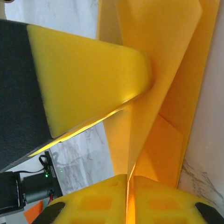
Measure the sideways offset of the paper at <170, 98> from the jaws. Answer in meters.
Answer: right: 0.016 meters
